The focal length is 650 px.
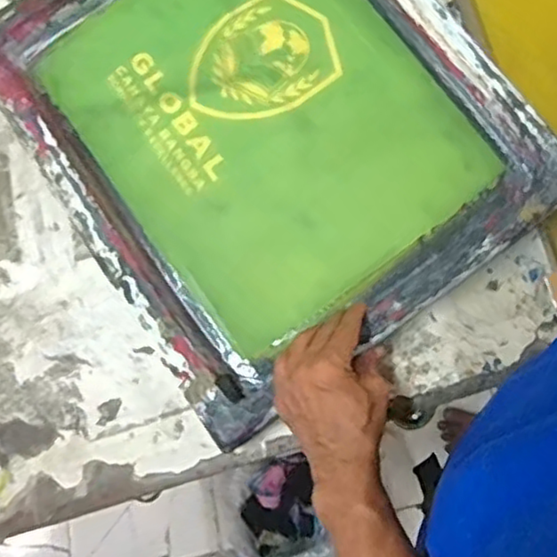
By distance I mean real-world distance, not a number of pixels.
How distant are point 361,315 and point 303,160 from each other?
18.0 centimetres

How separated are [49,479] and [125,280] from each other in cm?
18.8

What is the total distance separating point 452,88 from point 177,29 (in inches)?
11.73

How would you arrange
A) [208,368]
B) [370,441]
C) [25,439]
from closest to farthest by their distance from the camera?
1. [370,441]
2. [208,368]
3. [25,439]

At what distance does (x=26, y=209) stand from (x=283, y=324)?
294 millimetres

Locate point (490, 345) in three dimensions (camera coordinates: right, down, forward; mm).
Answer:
(197, 62, 576)

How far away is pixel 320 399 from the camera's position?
19.84 inches

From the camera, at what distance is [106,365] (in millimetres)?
658

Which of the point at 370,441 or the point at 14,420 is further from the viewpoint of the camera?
the point at 14,420

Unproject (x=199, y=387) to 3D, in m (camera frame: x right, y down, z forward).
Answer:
(-0.060, 0.091, 0.589)

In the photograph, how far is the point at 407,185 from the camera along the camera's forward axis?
62.2 cm

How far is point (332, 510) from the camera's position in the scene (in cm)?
48.7

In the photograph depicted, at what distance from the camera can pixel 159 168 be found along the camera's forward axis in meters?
0.68

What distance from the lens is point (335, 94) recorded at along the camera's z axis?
2.150ft

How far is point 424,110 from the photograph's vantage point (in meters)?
0.63

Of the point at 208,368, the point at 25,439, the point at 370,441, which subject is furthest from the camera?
the point at 25,439

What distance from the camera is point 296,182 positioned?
648 mm

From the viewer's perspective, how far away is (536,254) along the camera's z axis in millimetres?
579

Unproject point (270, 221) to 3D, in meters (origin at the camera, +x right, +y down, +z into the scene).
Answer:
(-0.003, -0.057, 0.642)

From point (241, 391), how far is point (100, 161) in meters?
0.28

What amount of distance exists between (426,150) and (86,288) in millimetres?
355

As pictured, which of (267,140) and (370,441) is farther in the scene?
(267,140)
